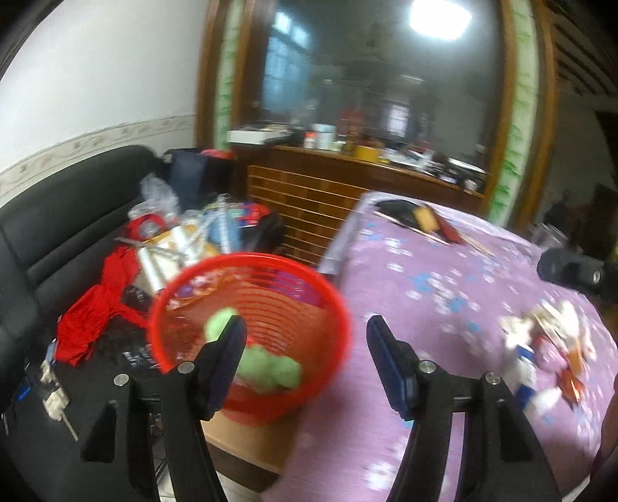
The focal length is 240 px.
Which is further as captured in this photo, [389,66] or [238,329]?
[389,66]

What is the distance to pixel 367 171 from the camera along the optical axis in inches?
34.62

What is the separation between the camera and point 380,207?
23.17 inches

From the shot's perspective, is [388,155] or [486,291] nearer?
[486,291]

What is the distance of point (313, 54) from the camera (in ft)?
2.81

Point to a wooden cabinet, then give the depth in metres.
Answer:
[328,185], 0.965 metres

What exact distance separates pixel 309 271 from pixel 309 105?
103.7 cm

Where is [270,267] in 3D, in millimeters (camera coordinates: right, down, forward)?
(-49, 12, 313)

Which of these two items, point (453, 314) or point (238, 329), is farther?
point (453, 314)

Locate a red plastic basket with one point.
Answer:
[270,301]

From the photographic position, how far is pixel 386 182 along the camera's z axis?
2.873 feet

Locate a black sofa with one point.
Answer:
(58, 239)

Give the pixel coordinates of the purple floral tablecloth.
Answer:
(444, 309)

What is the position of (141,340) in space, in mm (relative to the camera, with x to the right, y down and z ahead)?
(-452, 223, 505)

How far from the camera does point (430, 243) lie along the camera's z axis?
1.630 ft

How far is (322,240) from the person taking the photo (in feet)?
3.63

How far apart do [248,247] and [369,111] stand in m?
0.81

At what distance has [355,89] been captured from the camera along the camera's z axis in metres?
0.88

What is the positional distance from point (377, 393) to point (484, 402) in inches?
6.79

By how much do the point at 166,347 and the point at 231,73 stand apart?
1387 mm

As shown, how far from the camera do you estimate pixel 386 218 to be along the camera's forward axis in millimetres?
567
